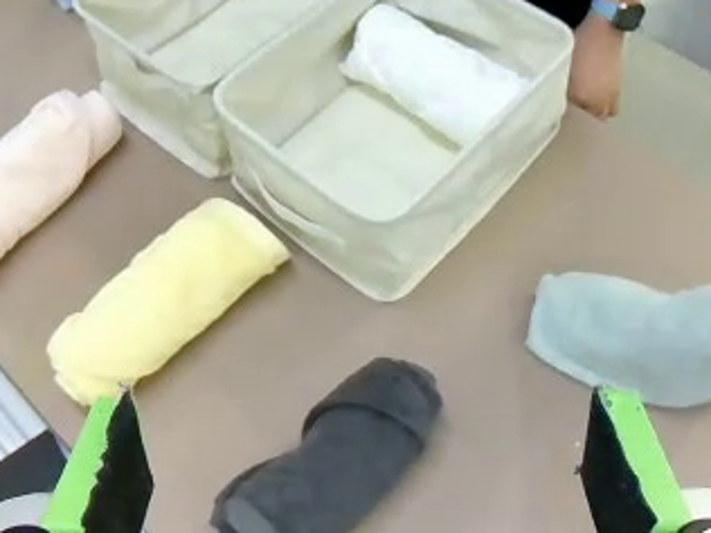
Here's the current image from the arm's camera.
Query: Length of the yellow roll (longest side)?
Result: Probably 0.224 m.
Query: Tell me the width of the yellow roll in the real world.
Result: roughly 0.081 m
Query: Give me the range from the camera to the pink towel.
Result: It's roughly 0.761 m from the lens.
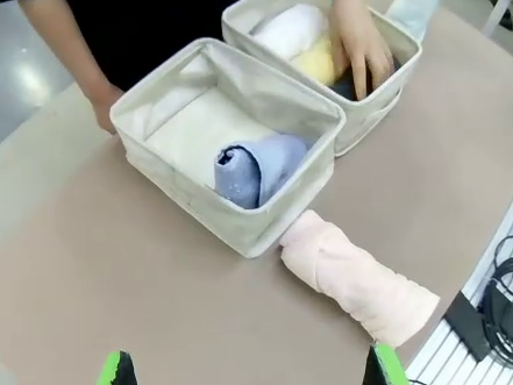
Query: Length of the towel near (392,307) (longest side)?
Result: Probably 0.224 m.
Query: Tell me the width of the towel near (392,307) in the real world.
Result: roughly 0.075 m
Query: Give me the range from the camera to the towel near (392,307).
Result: It's roughly 0.514 m from the lens.
